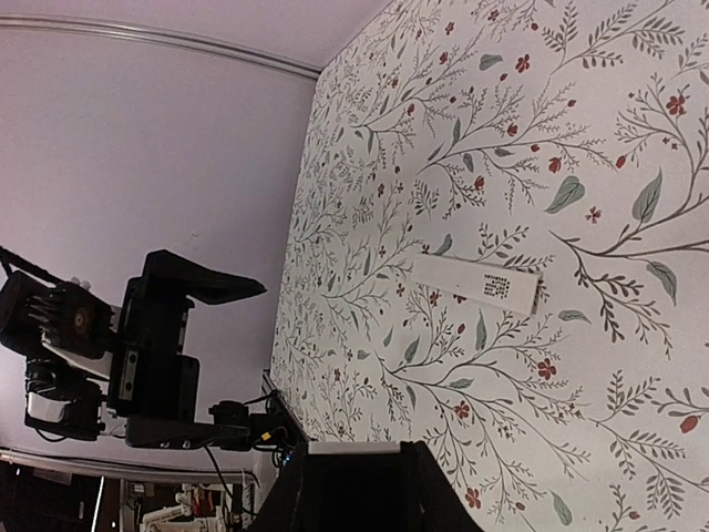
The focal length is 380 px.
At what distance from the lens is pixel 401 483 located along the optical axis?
0.245ft

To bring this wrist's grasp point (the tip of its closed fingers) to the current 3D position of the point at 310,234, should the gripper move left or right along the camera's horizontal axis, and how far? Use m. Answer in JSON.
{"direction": "left", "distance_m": 0.083}

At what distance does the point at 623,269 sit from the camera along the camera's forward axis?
0.585 ft

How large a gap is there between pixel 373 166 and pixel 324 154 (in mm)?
220

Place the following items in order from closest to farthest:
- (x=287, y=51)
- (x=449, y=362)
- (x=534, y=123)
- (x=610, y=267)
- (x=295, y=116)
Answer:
(x=610, y=267) → (x=534, y=123) → (x=449, y=362) → (x=287, y=51) → (x=295, y=116)

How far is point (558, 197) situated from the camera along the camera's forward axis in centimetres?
22.6

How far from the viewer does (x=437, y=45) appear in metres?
0.377

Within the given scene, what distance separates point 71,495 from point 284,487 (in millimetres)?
1158

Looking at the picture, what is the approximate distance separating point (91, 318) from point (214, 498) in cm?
141.7

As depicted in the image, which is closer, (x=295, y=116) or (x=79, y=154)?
(x=79, y=154)

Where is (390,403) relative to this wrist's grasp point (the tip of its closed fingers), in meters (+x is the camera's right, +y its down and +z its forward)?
(0.034, 0.092, 0.280)

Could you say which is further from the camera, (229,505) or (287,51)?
(229,505)

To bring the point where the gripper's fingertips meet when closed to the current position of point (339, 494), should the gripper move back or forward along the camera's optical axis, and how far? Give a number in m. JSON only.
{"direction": "back", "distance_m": 0.022}

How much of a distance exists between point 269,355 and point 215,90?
63.2cm

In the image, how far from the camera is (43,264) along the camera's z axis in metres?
0.625

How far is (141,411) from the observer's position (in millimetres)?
219

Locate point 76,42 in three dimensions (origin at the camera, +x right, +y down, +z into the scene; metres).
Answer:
(-0.644, -0.510, 0.602)

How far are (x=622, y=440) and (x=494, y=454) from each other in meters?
0.104

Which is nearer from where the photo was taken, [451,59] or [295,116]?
[451,59]

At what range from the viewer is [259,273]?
2.726 ft

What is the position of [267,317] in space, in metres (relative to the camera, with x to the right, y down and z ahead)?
(-0.203, 0.122, 0.843)

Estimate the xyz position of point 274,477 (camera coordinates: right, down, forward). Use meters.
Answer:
(-0.175, 0.453, 0.706)

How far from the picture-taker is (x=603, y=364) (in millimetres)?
181

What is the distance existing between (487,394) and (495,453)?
46 mm

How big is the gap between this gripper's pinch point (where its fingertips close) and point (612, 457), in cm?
16.8

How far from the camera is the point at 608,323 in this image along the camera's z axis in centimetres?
18.3

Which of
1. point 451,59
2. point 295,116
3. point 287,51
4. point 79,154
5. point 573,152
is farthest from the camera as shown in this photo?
point 295,116
